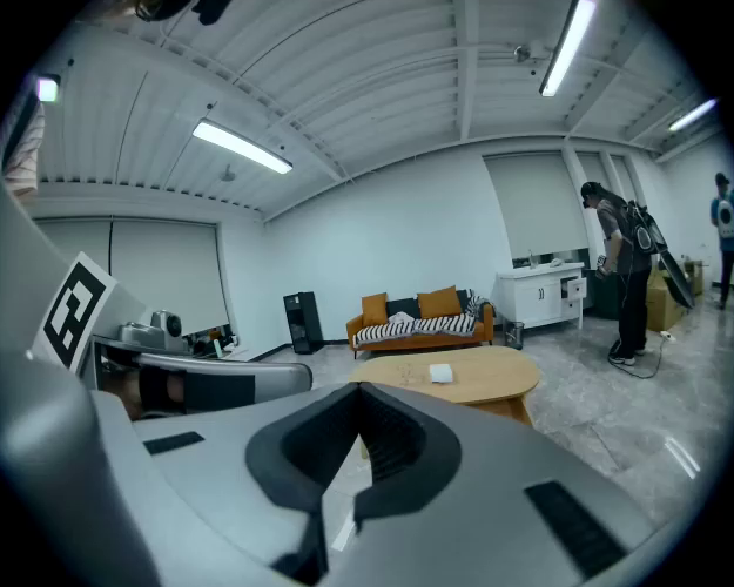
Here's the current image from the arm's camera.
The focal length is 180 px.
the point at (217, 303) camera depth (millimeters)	2422
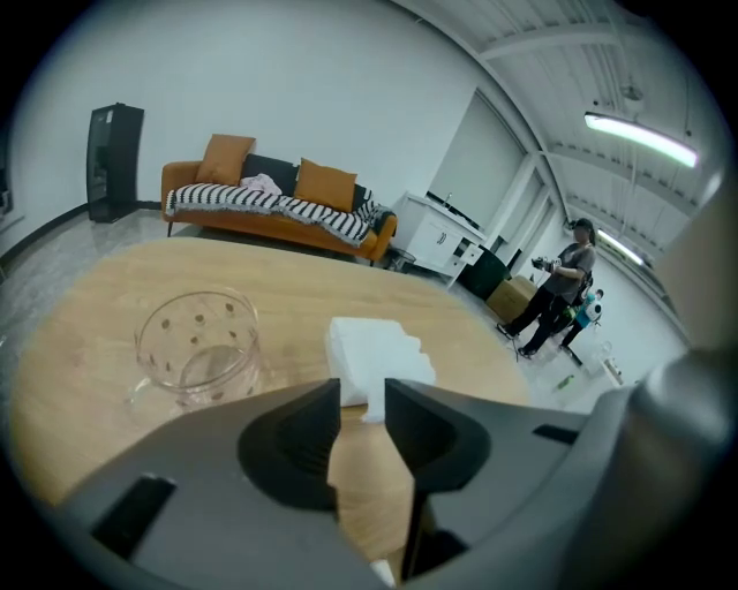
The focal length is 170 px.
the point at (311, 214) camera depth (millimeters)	1087
